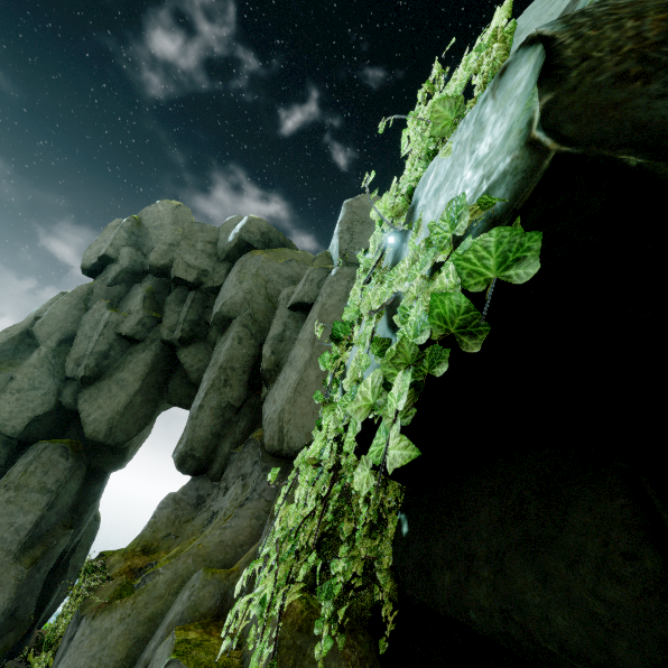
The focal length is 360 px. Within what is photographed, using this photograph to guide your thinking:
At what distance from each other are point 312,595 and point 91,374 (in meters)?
12.4

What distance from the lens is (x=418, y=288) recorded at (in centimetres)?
117

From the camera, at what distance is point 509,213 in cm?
112

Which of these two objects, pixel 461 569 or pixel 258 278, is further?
pixel 258 278

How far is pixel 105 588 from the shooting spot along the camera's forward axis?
7.29m

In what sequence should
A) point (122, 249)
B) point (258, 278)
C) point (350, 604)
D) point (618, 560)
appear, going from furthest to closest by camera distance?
point (122, 249), point (258, 278), point (350, 604), point (618, 560)

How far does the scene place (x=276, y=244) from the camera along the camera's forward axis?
1433cm

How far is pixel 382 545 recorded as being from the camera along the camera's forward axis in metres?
4.95

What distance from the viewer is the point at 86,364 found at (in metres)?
13.5

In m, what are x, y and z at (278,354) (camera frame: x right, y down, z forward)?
(-1.49, 0.55, 9.72)

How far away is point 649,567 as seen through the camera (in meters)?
1.40

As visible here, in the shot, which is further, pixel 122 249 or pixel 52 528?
pixel 122 249

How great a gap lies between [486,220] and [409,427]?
1.86 m

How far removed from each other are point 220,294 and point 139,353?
437cm

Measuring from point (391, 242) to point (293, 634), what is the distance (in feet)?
15.5

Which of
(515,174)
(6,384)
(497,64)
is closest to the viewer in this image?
(515,174)

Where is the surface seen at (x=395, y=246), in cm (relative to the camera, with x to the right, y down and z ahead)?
(35, -51, 206)

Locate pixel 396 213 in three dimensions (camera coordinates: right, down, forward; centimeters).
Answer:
(29, -56, 166)

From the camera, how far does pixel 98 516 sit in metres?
16.0

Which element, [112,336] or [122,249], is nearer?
[112,336]

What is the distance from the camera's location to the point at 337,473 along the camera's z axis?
117 inches

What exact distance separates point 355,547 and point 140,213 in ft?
63.1

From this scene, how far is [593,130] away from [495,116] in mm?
363
